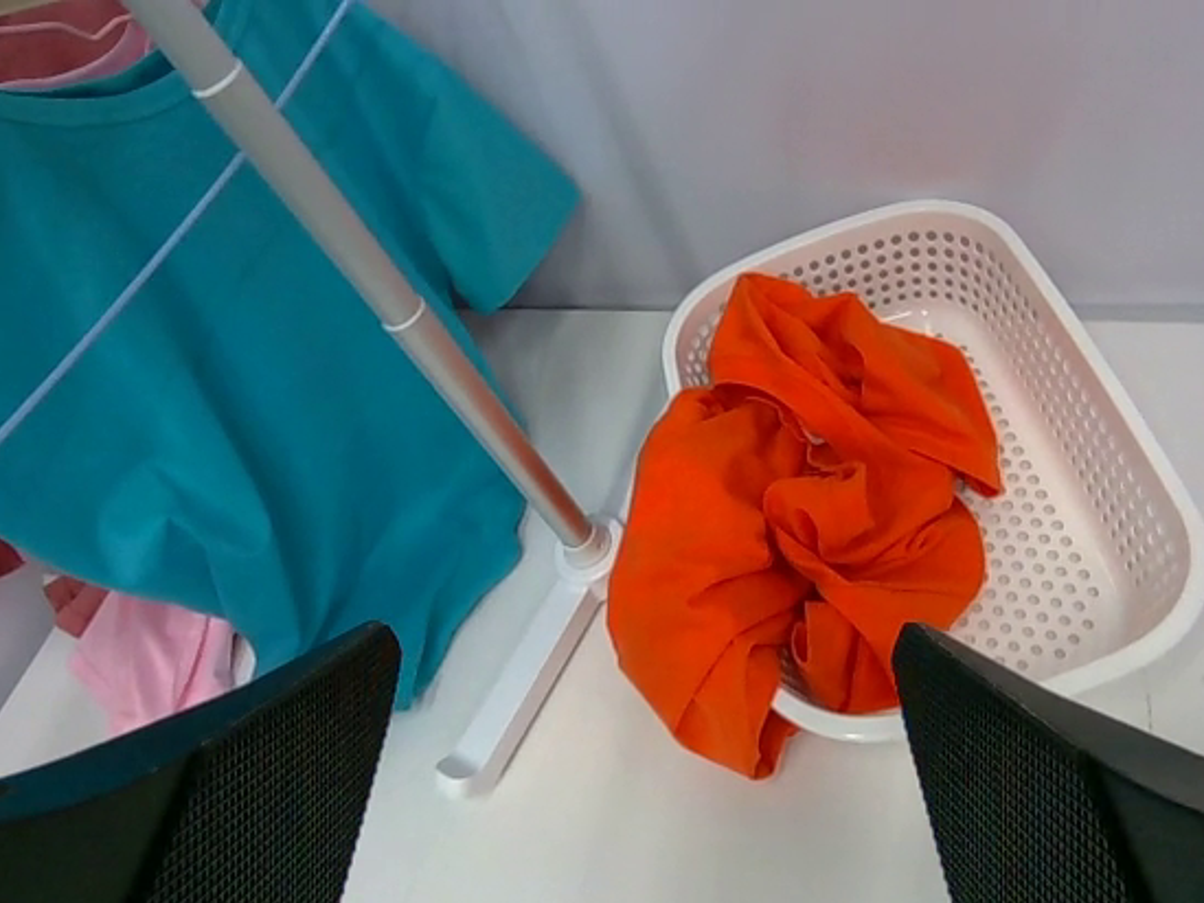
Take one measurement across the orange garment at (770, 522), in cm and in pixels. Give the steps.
Real size ≈ 20.9 cm
Endpoints: (638, 456), (957, 616)
Size in pixels = √((957 - 638)² + (616 - 456)²) = 357 px
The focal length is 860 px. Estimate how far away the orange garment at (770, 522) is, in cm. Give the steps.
Depth = focal length · real size / size in pixels = 860 · 20.9 / 357 = 50.3 cm
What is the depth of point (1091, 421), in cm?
49.1
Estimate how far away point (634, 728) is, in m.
0.55
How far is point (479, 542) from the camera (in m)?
0.66
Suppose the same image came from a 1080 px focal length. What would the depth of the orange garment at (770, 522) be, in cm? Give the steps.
Depth = focal length · real size / size in pixels = 1080 · 20.9 / 357 = 63.2 cm
